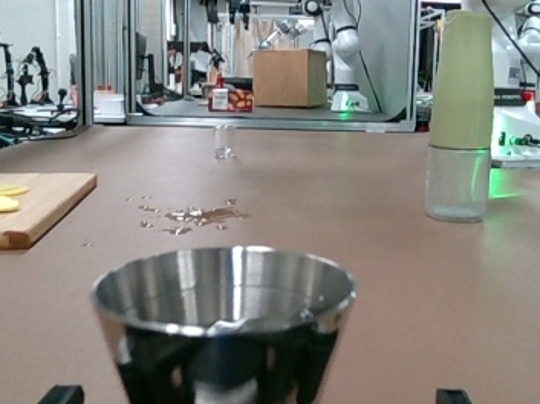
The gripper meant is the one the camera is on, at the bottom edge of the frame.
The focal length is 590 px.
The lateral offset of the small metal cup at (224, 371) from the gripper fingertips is 0.6 cm left.
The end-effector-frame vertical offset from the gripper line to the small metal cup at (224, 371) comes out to 2.3 cm up.
